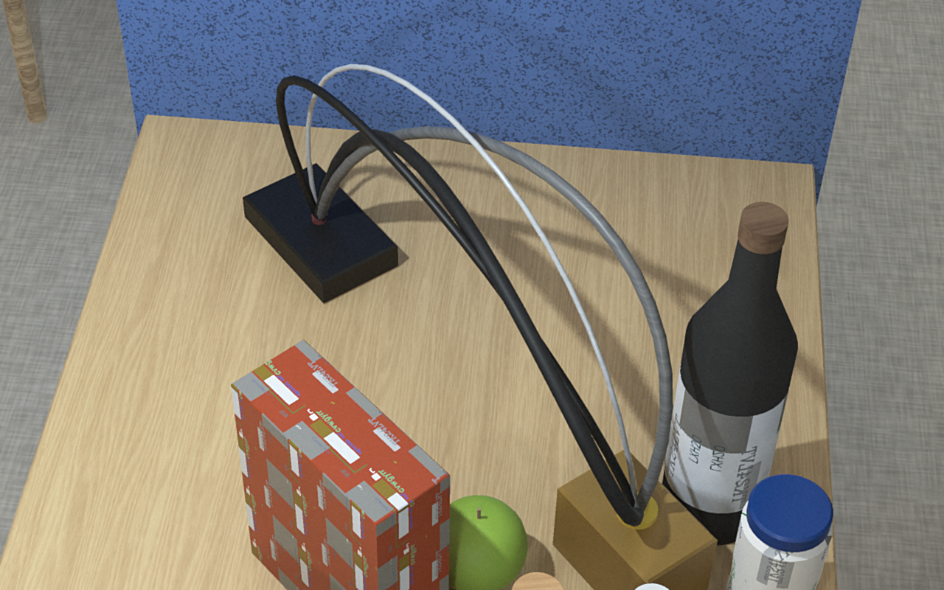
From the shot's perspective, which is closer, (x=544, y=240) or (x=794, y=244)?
(x=544, y=240)

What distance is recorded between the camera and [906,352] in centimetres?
229.9

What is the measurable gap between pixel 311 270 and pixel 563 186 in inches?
13.11

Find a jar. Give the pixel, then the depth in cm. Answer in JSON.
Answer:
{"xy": [782, 536], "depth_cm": 119.3}

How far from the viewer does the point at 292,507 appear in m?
1.199

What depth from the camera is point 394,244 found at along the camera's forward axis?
4.906 feet

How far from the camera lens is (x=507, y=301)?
1.213m

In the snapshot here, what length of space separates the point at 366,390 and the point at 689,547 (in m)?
0.314

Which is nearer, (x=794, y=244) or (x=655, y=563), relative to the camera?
(x=655, y=563)

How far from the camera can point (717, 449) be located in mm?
1246

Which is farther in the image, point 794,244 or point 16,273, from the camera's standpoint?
point 16,273

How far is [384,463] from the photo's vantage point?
113.2 centimetres

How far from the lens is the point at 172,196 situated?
5.148ft

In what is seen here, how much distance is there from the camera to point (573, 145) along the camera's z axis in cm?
162.1

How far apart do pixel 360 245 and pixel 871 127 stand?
4.269 ft

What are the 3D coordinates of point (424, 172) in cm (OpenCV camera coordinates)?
(-3.4, -8.7, 128.4)

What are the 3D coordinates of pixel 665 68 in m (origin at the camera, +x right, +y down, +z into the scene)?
(0.167, -0.194, 1.547)

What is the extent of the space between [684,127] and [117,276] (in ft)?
1.675
